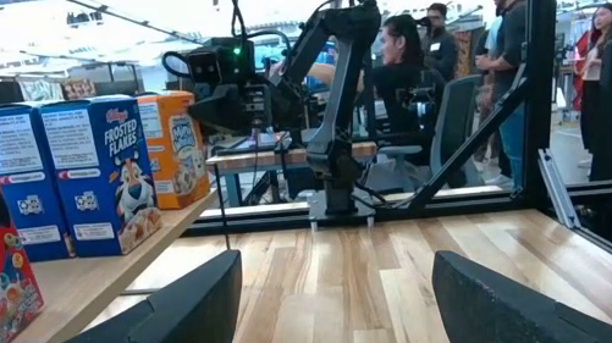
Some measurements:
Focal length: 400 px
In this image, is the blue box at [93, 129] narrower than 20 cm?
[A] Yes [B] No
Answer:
A
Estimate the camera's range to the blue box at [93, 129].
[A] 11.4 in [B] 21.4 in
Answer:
A
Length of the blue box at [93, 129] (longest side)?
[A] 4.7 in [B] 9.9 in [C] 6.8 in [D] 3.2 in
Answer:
A
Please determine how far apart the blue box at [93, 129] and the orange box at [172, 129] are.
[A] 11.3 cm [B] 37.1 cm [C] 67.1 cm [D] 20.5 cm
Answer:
A
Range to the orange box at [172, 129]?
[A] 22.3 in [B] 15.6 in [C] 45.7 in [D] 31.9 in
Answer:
B
